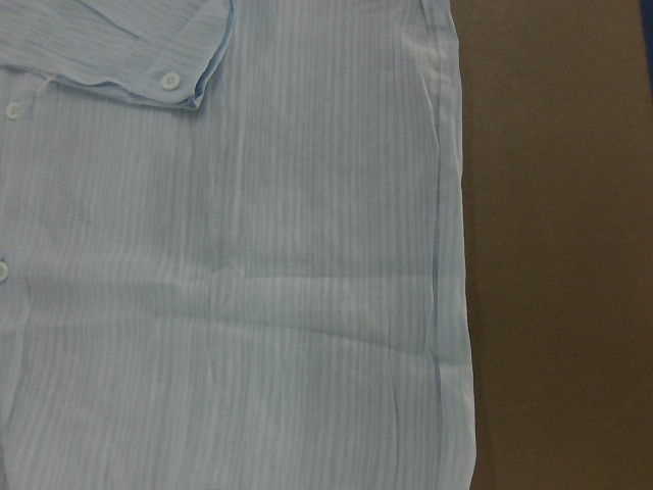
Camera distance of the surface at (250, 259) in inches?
Measured from the camera, the surface at (250, 259) is 11.0 inches away.
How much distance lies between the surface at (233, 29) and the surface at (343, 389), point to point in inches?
Measured point to point, the surface at (233, 29) and the surface at (343, 389) are 9.2 inches apart.
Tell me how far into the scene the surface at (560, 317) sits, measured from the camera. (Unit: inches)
From where the picture was taken, the surface at (560, 317) is about 9.9 inches away.
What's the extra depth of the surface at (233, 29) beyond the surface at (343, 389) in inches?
The camera's distance to the surface at (233, 29) is greater than its distance to the surface at (343, 389) by 1.8 inches.
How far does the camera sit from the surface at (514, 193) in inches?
The range from the camera to the surface at (514, 193) is 10.5 inches.
